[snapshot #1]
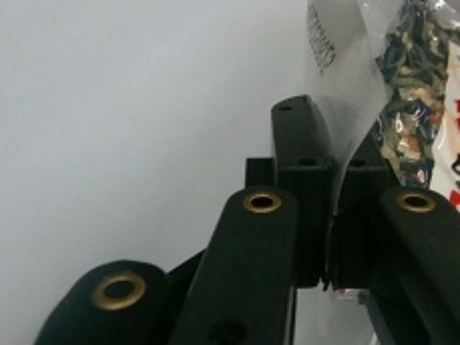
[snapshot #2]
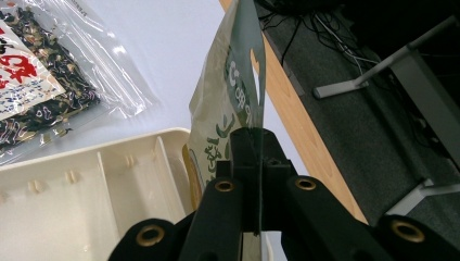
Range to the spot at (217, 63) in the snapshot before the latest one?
22.0 cm, roughly.
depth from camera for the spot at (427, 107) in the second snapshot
Maybe 131.6 cm.
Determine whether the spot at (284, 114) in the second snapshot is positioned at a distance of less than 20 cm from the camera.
No
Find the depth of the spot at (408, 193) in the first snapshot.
Its depth is about 7.4 cm.
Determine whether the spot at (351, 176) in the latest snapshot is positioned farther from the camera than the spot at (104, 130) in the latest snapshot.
Yes
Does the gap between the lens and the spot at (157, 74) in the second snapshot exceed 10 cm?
Yes
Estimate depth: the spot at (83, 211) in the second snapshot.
That's 21.0 cm.
